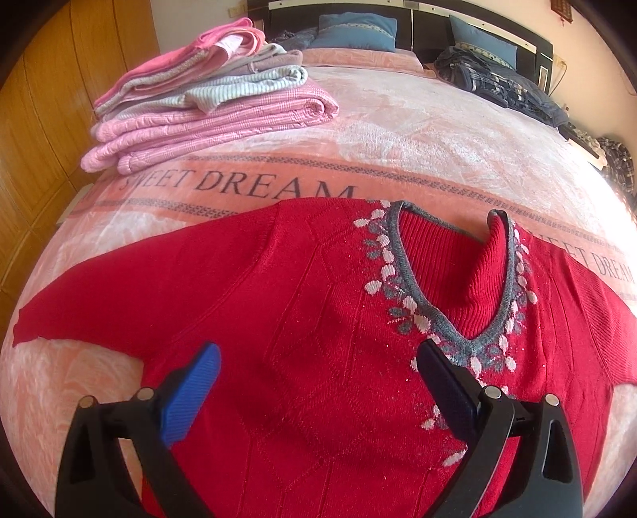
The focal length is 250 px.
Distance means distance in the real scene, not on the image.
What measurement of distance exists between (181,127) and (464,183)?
42.7 centimetres

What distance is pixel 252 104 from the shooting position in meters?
0.303

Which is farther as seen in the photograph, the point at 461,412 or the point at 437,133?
the point at 437,133

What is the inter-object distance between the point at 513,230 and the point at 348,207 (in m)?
0.177

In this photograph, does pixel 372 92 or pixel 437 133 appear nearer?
pixel 437 133

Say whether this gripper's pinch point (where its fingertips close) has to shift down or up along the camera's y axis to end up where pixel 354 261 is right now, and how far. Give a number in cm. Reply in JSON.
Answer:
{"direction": "up", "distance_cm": 4.2}

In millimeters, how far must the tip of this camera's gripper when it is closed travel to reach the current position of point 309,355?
29

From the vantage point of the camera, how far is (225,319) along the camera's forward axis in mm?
170

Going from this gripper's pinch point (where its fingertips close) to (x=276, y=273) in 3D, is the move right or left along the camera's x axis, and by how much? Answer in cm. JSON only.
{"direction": "left", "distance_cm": 3.2}

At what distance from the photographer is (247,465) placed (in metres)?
0.109

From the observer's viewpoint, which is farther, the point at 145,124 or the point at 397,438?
the point at 145,124

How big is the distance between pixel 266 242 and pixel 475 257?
186 mm

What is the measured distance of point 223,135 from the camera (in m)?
0.341

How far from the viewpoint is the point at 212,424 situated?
0.408 feet

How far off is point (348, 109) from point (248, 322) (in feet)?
1.465

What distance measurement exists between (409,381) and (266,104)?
0.398 meters

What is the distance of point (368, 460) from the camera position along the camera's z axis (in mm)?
107

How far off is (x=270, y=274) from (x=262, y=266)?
11 millimetres

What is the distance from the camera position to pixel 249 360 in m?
0.151

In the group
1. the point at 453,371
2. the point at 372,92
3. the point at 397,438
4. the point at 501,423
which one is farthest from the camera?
the point at 372,92

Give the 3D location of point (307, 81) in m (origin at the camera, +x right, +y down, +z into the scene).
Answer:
(-0.019, -0.352, 0.354)

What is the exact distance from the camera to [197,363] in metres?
0.089

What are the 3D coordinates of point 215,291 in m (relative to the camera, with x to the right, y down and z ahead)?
(-0.082, 0.016, 0.185)

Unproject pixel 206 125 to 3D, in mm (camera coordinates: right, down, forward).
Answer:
(-179, -232, 310)

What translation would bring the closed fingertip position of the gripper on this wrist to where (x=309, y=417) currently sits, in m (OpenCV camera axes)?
(-0.005, 0.051, -0.005)

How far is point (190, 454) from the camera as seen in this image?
0.110 meters

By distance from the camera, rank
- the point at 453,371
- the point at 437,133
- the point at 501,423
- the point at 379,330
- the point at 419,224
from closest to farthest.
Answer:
the point at 501,423
the point at 453,371
the point at 379,330
the point at 419,224
the point at 437,133
